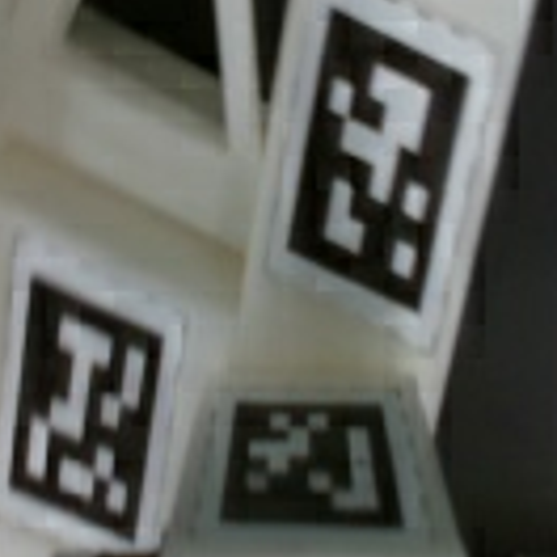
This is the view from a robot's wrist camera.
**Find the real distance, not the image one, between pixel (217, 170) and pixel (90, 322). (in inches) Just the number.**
0.9

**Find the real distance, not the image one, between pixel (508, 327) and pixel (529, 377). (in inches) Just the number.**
0.5

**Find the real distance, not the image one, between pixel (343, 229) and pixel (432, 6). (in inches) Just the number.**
0.8

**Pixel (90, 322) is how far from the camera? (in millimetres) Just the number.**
96

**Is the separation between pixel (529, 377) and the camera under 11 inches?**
Yes.

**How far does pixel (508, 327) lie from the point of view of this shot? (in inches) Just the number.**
7.9

